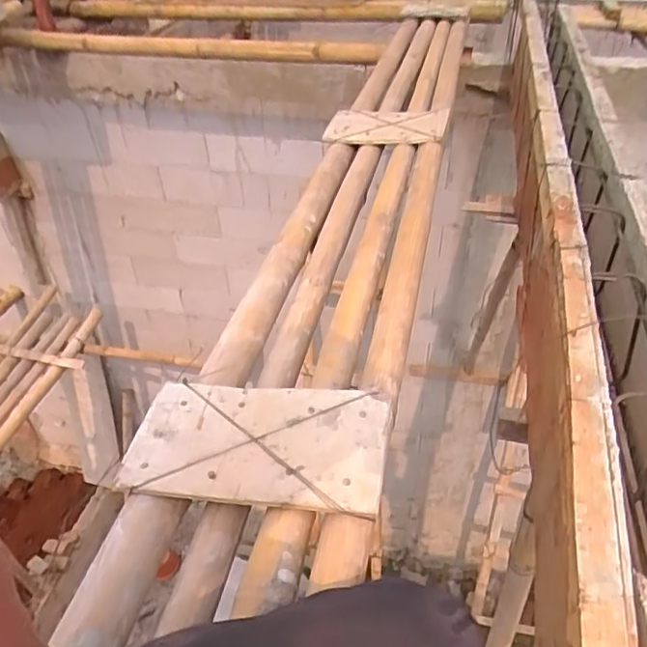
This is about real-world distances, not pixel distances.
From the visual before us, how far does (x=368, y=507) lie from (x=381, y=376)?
199 mm

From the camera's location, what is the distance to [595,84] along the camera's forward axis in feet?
5.013

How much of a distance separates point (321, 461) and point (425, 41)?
1719mm

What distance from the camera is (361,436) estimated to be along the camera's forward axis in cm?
70.0

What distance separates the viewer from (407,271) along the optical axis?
38.36 inches

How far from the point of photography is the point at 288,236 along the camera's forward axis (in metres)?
1.122

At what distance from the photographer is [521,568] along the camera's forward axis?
4.246 feet

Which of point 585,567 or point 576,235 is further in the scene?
point 576,235

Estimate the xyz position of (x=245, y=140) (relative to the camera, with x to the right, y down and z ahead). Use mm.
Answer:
(-373, -879, 2843)

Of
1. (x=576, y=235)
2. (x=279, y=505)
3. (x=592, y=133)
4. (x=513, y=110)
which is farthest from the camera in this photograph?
(x=513, y=110)

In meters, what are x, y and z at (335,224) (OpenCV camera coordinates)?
(0.023, -0.192, 1.149)

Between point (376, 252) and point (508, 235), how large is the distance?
1.728m

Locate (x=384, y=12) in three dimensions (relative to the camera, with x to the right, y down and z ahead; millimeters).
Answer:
(263, -1334, 2535)

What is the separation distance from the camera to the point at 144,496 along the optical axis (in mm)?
669

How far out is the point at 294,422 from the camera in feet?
2.412

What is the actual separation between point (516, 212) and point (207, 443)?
117.4 centimetres

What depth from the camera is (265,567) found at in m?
0.602

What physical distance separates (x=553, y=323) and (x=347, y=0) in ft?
7.182

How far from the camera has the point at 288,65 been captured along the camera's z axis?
2.245 meters

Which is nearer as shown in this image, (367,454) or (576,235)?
(367,454)

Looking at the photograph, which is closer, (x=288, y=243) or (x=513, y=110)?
(x=288, y=243)

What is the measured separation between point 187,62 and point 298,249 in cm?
154.5

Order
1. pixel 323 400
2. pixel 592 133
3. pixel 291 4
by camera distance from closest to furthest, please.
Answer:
pixel 323 400
pixel 592 133
pixel 291 4
